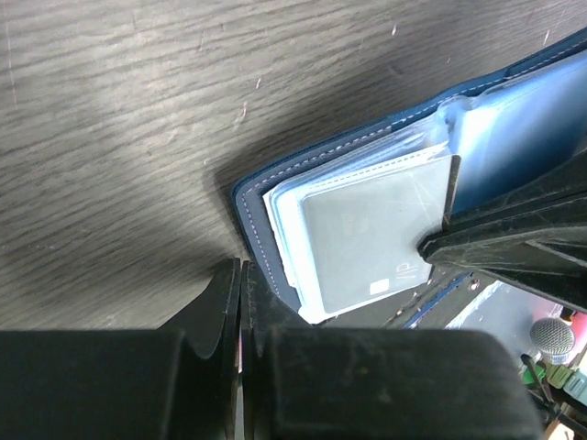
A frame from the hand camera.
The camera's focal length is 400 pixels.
How far does the card holder near x=519, y=156 lie from the point of view of this shot? Use a full sentence.
From where the picture was taken, the card holder near x=519, y=156 is about 6.0 inches away.

Verify: TCP axis passes within 2 inches of the card holder near x=519, y=156.
No

